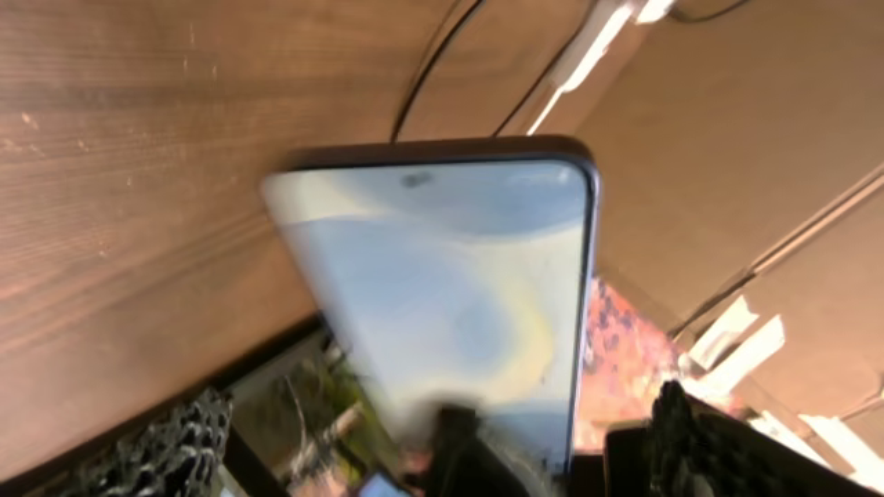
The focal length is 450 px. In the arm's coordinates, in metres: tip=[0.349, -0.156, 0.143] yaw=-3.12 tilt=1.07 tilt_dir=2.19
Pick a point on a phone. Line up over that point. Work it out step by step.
Phone: at (437, 229)
Going straight down, the gripper lands at: (49, 1)
Offset right in the picture ~ 0.030 m
Offset up in the picture ~ -0.006 m
Picture right, in the arm's axes = (cos(yaw), sin(yaw)) = (cos(-3.12), sin(-3.12)) = (-1.000, -0.022)
Picture up, in the arm's axes = (-sin(yaw), cos(yaw)) = (0.022, -1.000)
Move = offset right * picture right + offset up * picture up = 0.030 * (-1.000, -0.022) + (-0.006) * (0.022, -1.000) = (-0.030, 0.005) m
New position = tip + move = (0.349, -0.156) + (-0.030, 0.005) = (0.319, -0.151) m
Distance to move = sqrt((-0.030)**2 + 0.005**2) = 0.030 m
Already lined up (within 0.02 m)? 0.030 >= 0.02, so no
